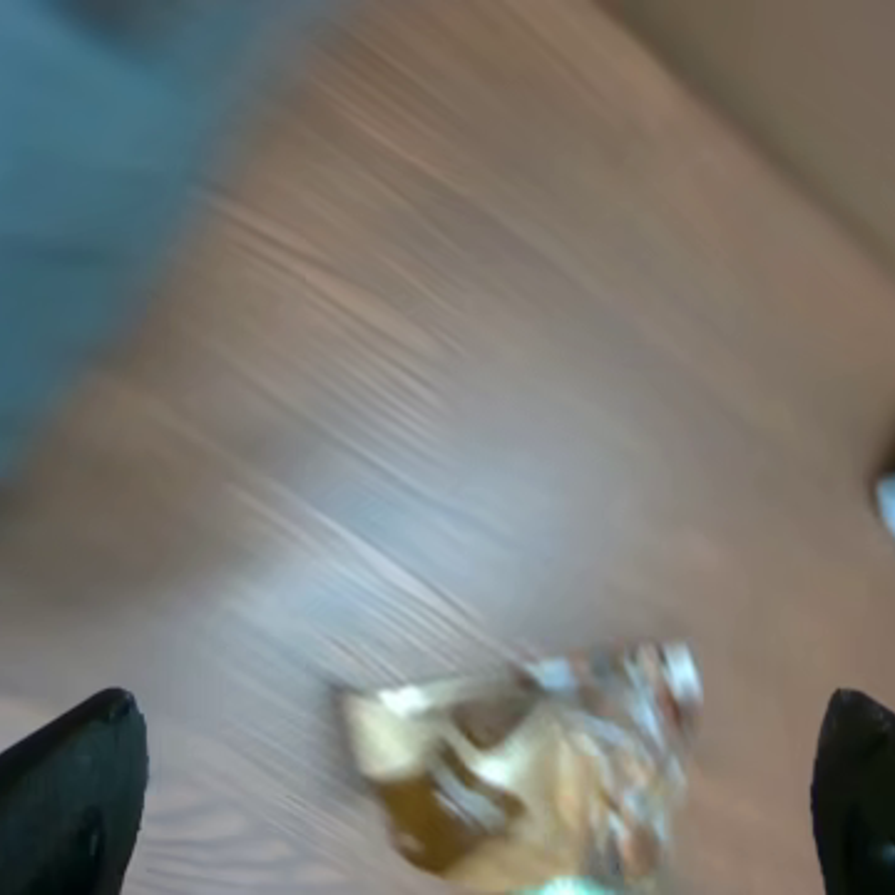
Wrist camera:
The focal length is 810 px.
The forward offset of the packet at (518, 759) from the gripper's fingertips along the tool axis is 28.4 cm.
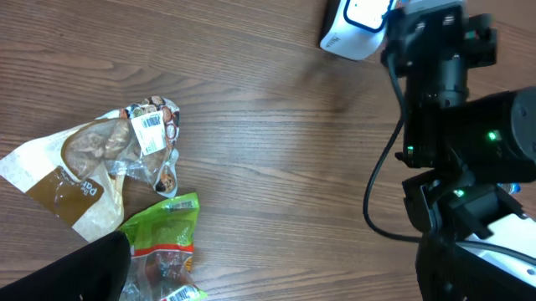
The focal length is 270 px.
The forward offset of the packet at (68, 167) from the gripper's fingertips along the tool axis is 22.0 cm.
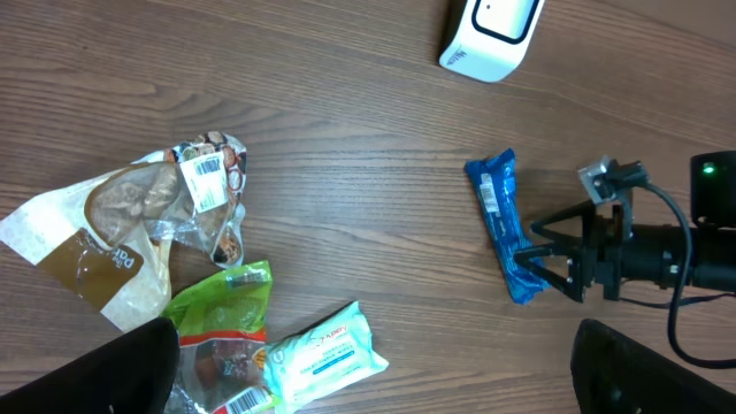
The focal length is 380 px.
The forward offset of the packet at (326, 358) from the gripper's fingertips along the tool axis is 21.9 cm.
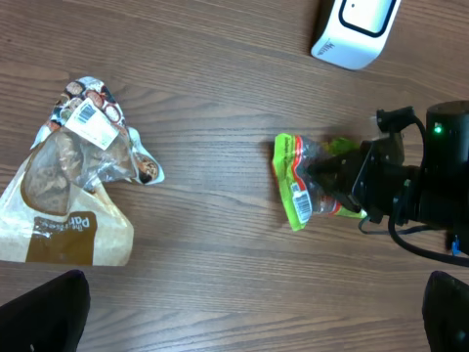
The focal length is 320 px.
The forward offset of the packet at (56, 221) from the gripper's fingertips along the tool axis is 21.8 cm.
